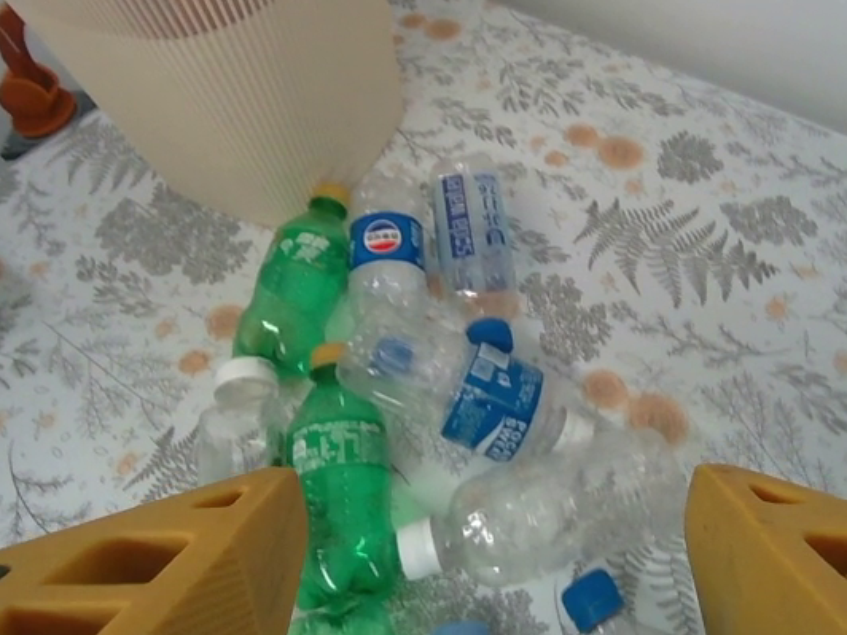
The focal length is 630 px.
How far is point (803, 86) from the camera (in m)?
0.60
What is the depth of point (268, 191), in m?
0.50
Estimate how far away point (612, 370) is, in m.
0.45
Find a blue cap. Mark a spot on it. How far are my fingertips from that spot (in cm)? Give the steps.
Where the fingertips would meet: at (495, 497), depth: about 9.4 cm
Blue cap: at (591, 600), depth: about 32.8 cm
Ahead = object depth - fingertip depth = 32.8 - 9.4 = 23.4 cm
Right of the fingertips: about 5.2 cm
Down from the fingertips: about 14.1 cm
Total distance = sqrt(ahead^2 + right^2 + down^2) = sqrt(23.4^2 + 5.2^2 + 14.1^2) = 27.8 cm
